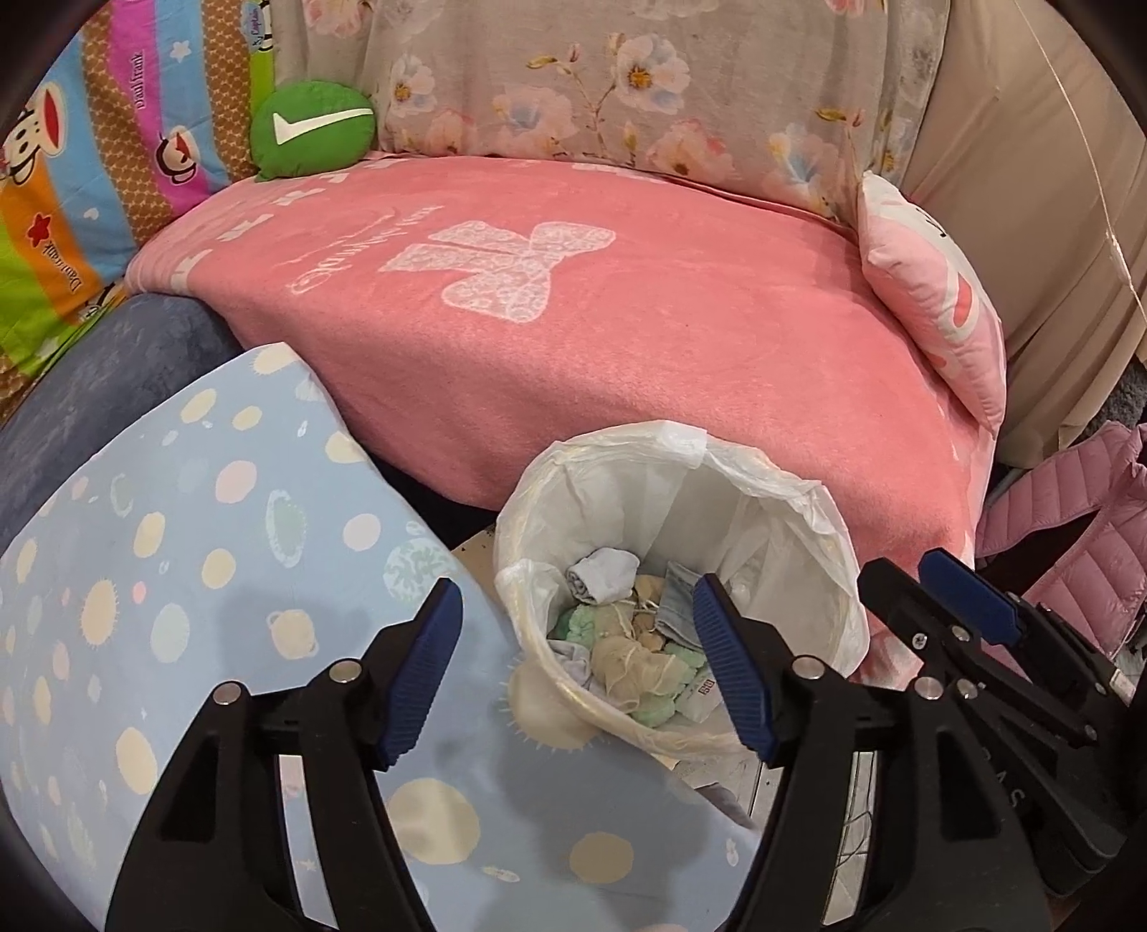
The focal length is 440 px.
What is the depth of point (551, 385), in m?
0.37
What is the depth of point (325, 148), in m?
0.76
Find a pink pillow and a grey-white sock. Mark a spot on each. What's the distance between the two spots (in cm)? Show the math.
Pink pillow: pixel (933, 302), depth ≈ 42.2 cm
Grey-white sock: pixel (603, 574), depth ≈ 42.6 cm
Difference in the image plane ≈ 56.6 cm
Depth difference = 42.6 - 42.2 = 0.4 cm
Distance = sqrt(difference in the image plane^2 + depth difference^2) = sqrt(56.6^2 + 0.4^2) = 56.6 cm
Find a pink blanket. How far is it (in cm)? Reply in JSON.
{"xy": [610, 323], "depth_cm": 40.3}
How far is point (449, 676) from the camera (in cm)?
23.1
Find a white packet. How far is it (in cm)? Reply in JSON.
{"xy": [700, 696], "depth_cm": 38.8}
